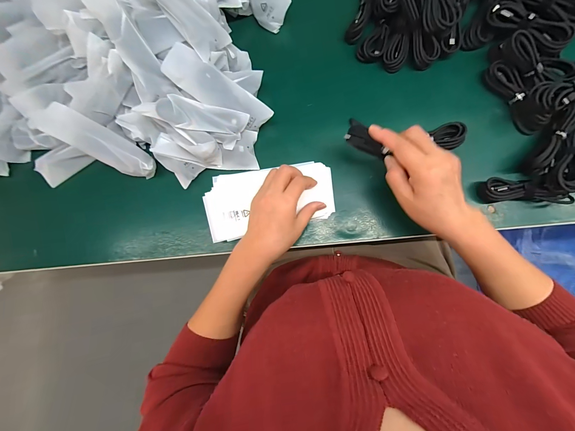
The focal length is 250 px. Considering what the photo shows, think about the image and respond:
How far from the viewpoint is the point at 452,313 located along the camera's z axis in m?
0.204

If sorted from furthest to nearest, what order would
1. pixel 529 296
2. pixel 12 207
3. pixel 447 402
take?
pixel 12 207, pixel 529 296, pixel 447 402

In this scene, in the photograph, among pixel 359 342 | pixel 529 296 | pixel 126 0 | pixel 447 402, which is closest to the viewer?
pixel 447 402

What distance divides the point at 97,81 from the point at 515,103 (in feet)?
1.938

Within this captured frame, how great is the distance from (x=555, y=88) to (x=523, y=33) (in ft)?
0.283

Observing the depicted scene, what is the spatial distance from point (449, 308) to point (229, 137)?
1.077ft

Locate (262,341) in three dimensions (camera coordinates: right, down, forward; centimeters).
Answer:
(-2.2, 11.3, 22.7)

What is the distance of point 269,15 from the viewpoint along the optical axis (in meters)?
0.397

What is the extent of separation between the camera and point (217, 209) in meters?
0.373

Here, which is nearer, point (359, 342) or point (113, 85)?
point (359, 342)

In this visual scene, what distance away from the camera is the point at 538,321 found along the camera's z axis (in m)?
0.278

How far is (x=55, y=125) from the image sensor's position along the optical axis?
13.49 inches

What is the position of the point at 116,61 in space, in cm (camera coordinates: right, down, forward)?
(-22.8, -20.5, 33.8)

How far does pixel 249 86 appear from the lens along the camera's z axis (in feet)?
1.245

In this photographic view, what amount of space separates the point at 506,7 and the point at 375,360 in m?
0.482

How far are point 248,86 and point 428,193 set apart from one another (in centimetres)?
29.0

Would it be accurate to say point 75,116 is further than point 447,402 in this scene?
Yes

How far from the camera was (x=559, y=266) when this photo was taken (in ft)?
3.373

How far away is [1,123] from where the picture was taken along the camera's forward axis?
405 mm

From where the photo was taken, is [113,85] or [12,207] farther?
[12,207]

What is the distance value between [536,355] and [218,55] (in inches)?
18.58

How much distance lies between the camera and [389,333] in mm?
203

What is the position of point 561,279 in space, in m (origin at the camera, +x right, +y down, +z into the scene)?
(1.133, 0.263, 1.050)
